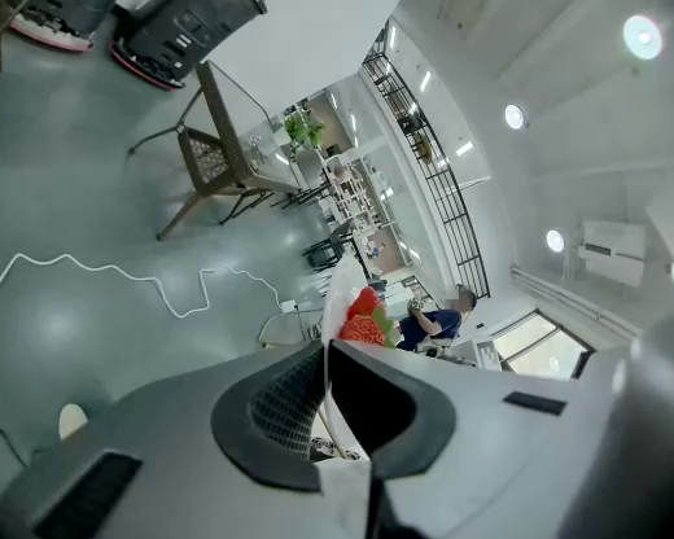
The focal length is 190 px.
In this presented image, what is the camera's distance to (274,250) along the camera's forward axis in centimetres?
186.8

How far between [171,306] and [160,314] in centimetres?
7.2

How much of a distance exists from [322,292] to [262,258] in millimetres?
1264

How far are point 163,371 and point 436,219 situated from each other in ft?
17.94

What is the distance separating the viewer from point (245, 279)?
132.9 centimetres

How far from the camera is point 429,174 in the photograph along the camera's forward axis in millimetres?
4583

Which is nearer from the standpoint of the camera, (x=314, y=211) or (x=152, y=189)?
(x=152, y=189)

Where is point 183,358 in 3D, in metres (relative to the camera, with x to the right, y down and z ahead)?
(-0.672, 0.416, 0.702)

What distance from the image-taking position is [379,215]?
504.5cm

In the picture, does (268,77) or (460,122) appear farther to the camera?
(460,122)

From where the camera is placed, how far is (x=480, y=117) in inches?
144.81

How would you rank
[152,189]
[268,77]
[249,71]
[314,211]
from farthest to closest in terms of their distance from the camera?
[314,211]
[268,77]
[249,71]
[152,189]

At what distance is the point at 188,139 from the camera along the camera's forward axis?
0.66m

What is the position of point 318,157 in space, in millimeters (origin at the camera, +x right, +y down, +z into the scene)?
(-194, -1210, 1896)

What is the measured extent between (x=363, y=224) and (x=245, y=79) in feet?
13.28

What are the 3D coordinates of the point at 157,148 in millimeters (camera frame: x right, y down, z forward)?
(-1100, -718, 782)

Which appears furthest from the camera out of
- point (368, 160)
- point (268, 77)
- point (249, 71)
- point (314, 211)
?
point (368, 160)

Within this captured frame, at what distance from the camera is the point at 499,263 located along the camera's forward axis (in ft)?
16.18

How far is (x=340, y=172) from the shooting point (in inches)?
105.36

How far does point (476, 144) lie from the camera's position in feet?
14.22

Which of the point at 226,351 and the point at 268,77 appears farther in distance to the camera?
the point at 268,77

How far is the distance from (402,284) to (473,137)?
15.857 feet

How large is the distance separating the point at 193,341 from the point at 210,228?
728 millimetres
